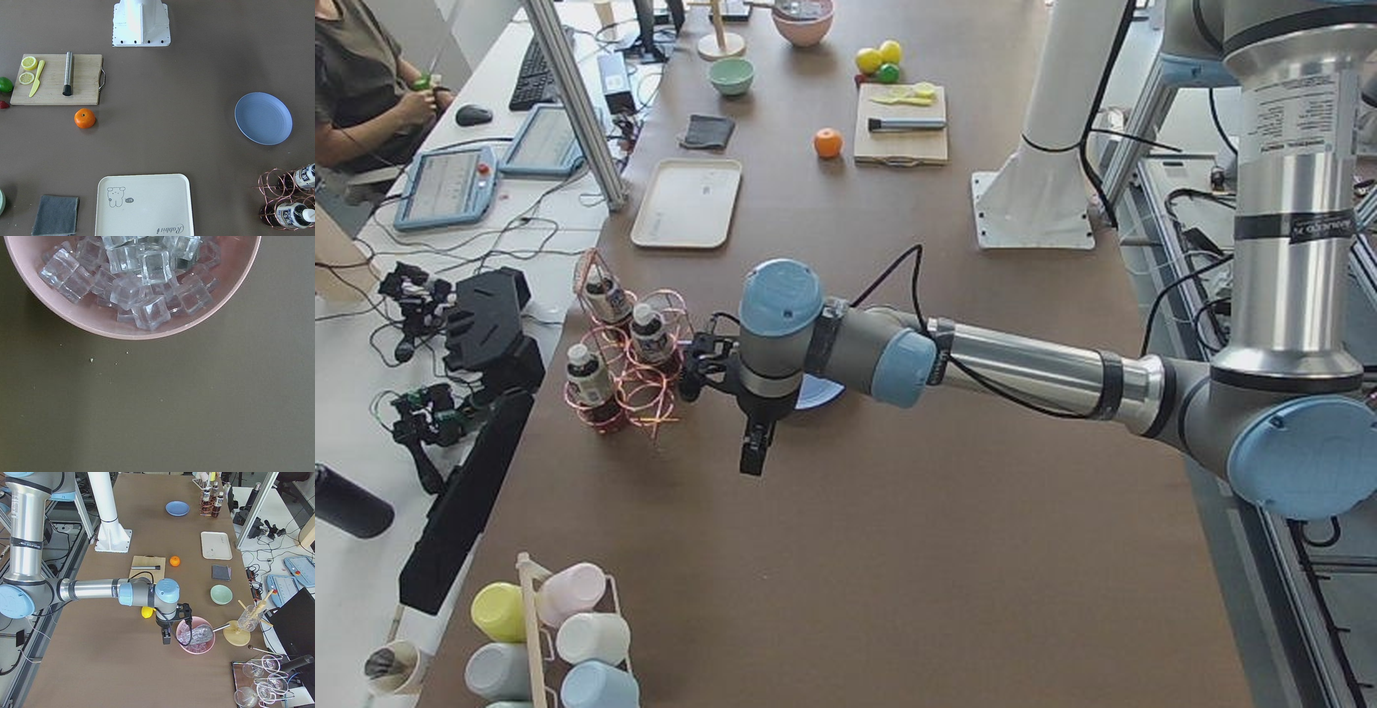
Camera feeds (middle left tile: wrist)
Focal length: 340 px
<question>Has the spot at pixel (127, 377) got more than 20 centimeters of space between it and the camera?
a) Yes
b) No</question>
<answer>a</answer>
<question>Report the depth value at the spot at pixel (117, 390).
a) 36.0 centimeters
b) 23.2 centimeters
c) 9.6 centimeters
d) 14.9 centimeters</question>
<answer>a</answer>
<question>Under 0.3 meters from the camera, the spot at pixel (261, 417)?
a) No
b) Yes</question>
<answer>a</answer>
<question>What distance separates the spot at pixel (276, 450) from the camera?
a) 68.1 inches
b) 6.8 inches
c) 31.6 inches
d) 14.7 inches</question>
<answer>d</answer>
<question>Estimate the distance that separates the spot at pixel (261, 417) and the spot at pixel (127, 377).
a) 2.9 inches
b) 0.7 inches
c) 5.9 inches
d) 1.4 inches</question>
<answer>c</answer>
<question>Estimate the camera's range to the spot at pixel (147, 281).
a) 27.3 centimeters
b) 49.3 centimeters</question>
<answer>a</answer>
